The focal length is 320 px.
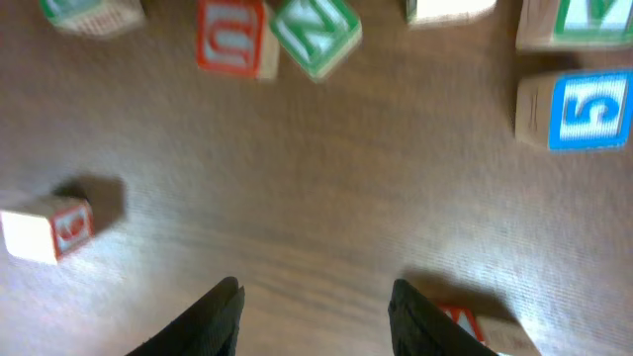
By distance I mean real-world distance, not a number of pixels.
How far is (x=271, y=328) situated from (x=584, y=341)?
7.60 inches

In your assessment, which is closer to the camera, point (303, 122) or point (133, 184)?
point (303, 122)

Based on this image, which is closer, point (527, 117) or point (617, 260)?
point (527, 117)

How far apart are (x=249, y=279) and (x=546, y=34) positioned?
20.1cm

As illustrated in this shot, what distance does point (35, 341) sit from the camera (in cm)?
25.1

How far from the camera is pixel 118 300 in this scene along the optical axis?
0.229 m

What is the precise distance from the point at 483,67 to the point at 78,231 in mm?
254

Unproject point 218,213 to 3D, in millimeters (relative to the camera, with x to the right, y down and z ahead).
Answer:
(-59, 22, 199)

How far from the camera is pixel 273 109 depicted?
6.97 inches

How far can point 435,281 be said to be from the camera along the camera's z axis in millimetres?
193

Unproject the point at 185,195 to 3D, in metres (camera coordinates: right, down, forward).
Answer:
(-0.079, 0.011, 0.198)

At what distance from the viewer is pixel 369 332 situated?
209 millimetres

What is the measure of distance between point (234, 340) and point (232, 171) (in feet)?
0.379

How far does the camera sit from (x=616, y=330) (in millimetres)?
187

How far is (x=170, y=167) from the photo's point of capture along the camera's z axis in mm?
195

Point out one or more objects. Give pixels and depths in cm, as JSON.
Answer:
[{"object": "red cube", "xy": [234, 38], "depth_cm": 13.9}]

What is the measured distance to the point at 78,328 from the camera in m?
0.241

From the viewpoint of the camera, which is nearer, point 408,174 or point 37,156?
point 408,174
